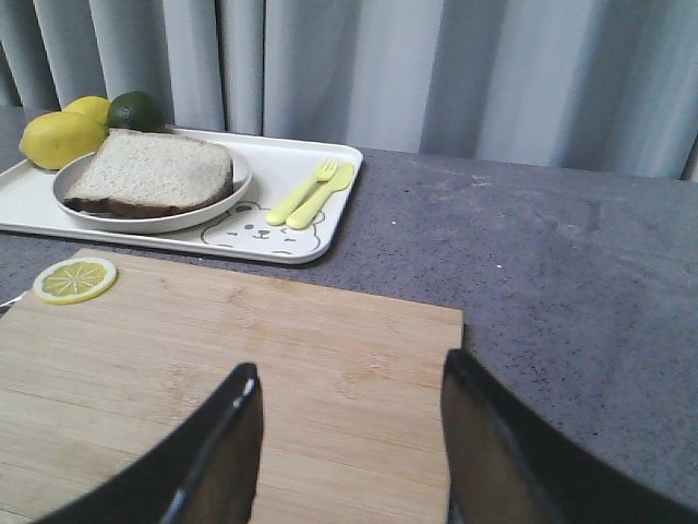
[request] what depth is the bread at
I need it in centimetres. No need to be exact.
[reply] Approximately 51 cm.
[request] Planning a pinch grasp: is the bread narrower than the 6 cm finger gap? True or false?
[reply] False.
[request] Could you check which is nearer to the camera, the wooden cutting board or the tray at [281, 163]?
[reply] The wooden cutting board.
